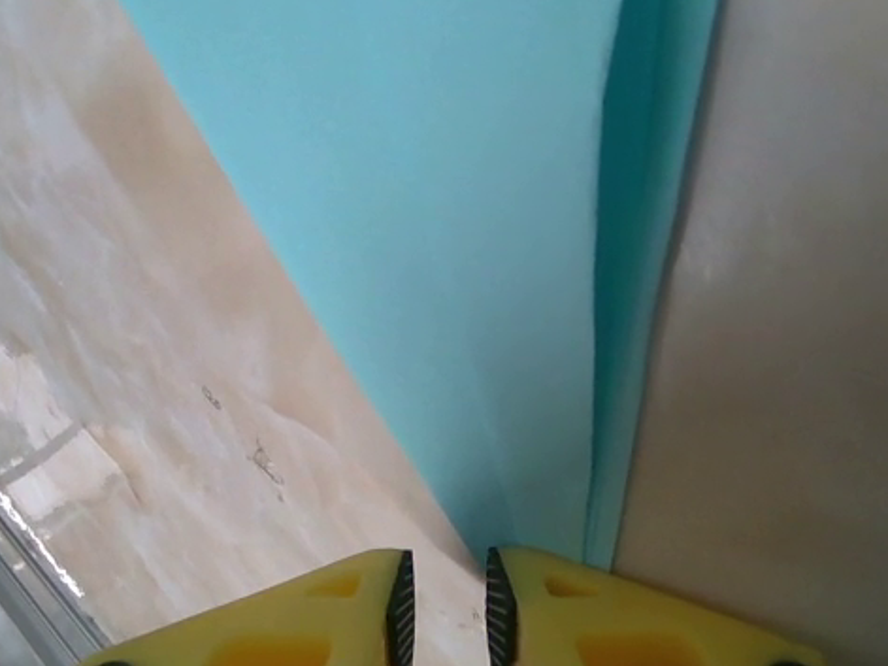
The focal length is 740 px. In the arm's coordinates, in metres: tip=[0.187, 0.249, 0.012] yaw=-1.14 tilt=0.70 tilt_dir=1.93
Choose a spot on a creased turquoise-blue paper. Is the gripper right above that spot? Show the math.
Creased turquoise-blue paper: at (378, 23)
Going straight down, the gripper lands at: (477, 565)
Offset right in the picture ≈ -0.013 m
Offset up in the picture ≈ 0.067 m
Picture right, in the arm's axes = (cos(yaw), sin(yaw)) = (cos(-1.14), sin(-1.14)) = (0.418, -0.909)
Picture up, in the arm's axes = (-sin(yaw), cos(yaw)) = (0.909, 0.418)
Move = offset right * picture right + offset up * picture up = -0.013 * (0.418, -0.909) + 0.067 * (0.909, 0.418) = (0.055, 0.040) m
Target = tip + move = (0.187, 0.249) + (0.055, 0.040) = (0.242, 0.289) m
Length of the move = sqrt(0.055^2 + 0.040^2) = 0.068 m
Lined up (within 0.02 m)? 0.068 >= 0.02, so no
